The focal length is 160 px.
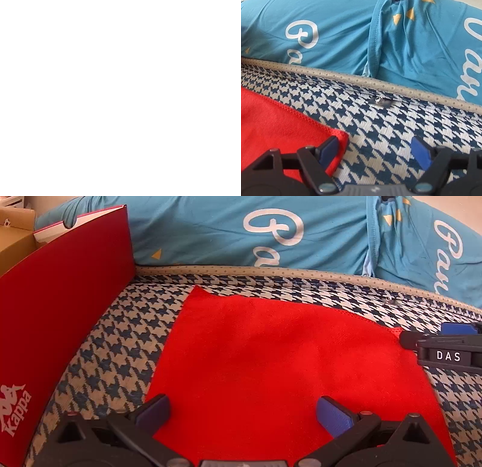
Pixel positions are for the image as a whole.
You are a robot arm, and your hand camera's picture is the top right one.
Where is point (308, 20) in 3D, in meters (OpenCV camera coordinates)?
(-0.100, -0.141, 0.265)

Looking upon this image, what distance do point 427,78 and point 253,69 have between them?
1.196ft

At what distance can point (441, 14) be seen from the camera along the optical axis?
7.86 inches

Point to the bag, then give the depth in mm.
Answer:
(251, 131), 152 mm

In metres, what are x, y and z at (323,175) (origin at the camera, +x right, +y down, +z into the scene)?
(-0.018, 0.034, 0.065)

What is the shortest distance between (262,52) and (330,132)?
0.282 m

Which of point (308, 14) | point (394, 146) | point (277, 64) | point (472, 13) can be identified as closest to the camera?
point (394, 146)

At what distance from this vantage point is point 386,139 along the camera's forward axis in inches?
6.76

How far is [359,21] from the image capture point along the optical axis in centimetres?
23.5

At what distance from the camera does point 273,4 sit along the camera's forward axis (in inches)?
11.04

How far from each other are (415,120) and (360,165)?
0.094 m

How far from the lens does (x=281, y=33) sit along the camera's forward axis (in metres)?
0.289

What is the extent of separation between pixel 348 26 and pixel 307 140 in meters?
0.184

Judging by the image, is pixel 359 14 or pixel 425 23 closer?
pixel 425 23

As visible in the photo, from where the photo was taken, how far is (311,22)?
0.264 metres

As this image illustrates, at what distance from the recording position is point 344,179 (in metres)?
0.134

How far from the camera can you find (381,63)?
0.802 feet

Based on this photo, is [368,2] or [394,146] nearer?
[394,146]
